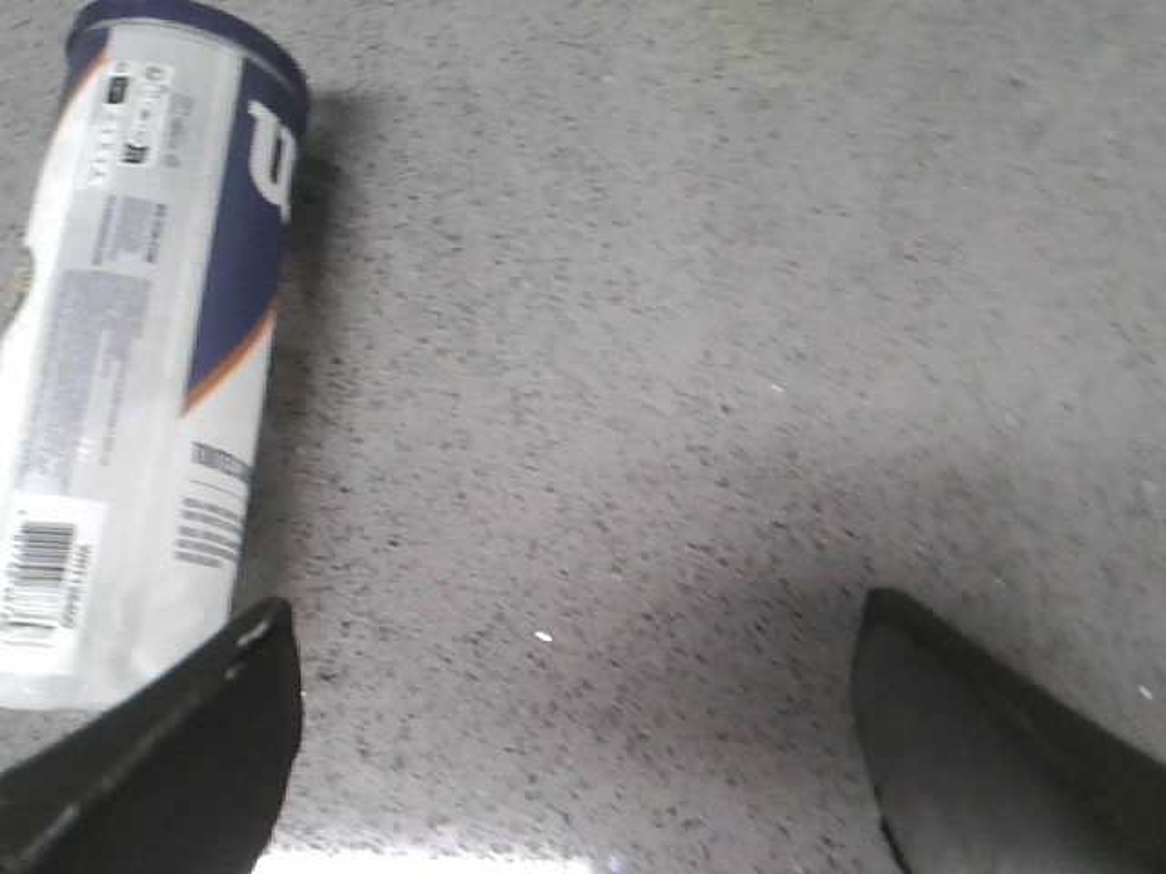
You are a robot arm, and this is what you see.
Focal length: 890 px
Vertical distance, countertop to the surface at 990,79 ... 0.0 centimetres
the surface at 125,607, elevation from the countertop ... 5.8 centimetres
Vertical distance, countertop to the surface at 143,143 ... 7.2 centimetres
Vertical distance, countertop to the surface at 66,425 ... 7.0 centimetres
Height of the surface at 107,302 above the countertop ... 7.0 centimetres
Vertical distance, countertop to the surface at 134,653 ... 5.4 centimetres
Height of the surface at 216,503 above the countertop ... 4.5 centimetres
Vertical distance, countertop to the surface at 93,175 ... 7.3 centimetres
